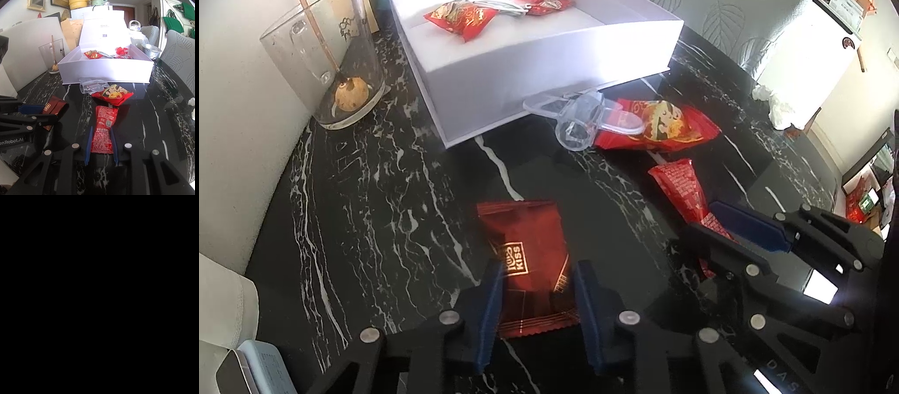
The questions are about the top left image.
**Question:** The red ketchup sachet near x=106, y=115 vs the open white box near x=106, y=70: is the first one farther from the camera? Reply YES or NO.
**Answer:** NO.

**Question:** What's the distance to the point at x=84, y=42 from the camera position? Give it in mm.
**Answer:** About 348 mm from the camera.

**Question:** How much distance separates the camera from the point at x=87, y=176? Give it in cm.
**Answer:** The point at x=87, y=176 sits about 8.3 cm away.

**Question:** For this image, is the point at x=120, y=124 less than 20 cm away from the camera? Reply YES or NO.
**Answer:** YES.

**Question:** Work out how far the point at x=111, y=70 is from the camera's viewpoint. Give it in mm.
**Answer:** 195 mm, roughly.

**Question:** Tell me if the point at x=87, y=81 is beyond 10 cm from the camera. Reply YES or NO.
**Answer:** YES.

